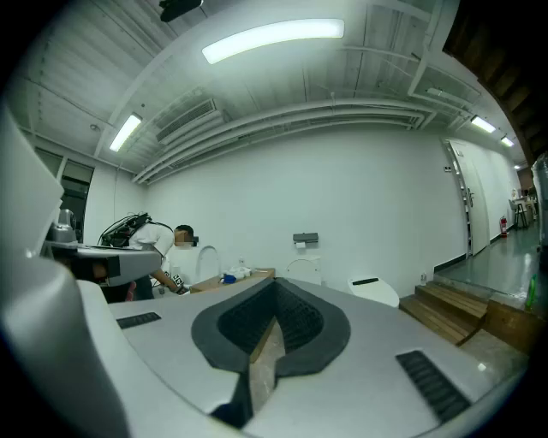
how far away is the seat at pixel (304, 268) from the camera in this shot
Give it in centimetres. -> 123
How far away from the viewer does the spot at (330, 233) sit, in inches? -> 58
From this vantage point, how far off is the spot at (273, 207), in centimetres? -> 169
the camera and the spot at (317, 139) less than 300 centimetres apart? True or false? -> true
